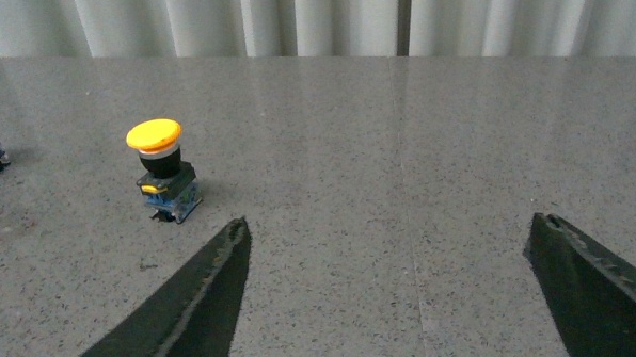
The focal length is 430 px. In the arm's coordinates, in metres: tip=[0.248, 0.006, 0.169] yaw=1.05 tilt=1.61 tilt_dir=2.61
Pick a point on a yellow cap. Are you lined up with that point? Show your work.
Yellow cap: at (157, 134)
Spot straight below the gripper: below the image
Offset right in the image ~ -0.145 m
Offset up in the image ~ 0.197 m
Image right, in the arm's axes = (cos(yaw), sin(yaw)) = (cos(1.05), sin(1.05)) = (0.498, 0.867)
Image up, in the arm's axes = (-sin(yaw), cos(yaw)) = (-0.867, 0.498)
Move = offset right * image right + offset up * image up = -0.145 * (0.498, 0.867) + 0.197 * (-0.867, 0.498) = (-0.243, -0.028) m
New position = tip + move = (0.248, 0.006) + (-0.243, -0.028) = (0.005, -0.022) m
Length of the move = sqrt((-0.243)**2 + (-0.028)**2) = 0.245 m
Lined up (within 0.02 m)? 0.245 >= 0.02, so no
